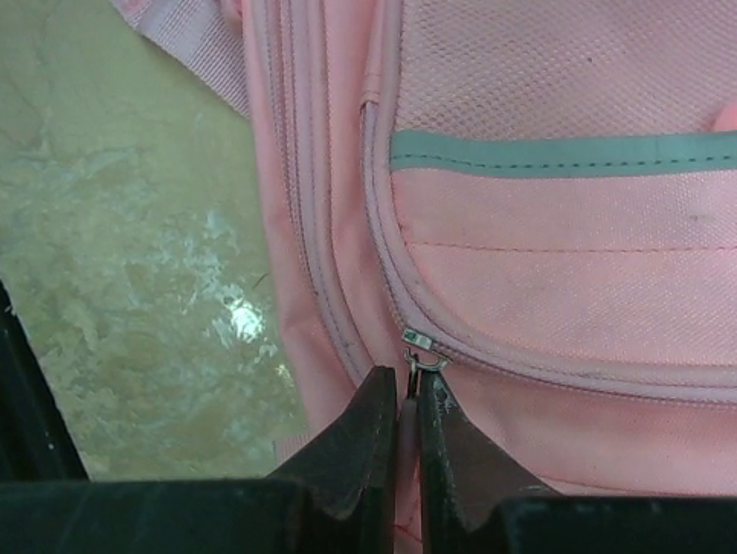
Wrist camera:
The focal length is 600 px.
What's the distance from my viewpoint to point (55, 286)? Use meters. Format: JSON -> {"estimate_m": 0.225}
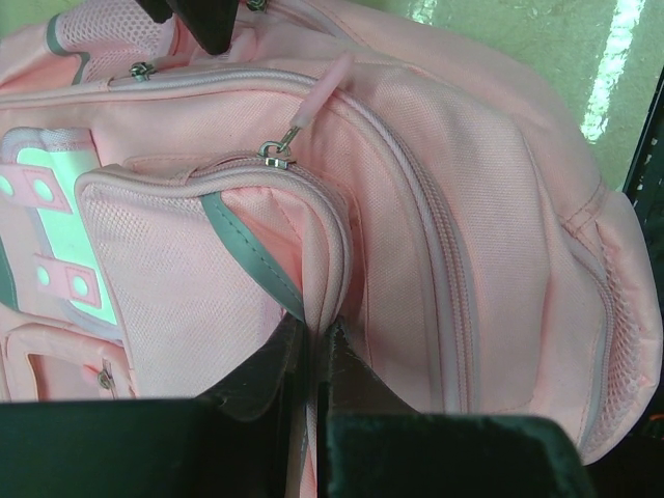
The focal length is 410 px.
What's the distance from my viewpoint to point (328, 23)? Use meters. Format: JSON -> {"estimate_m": 0.200}
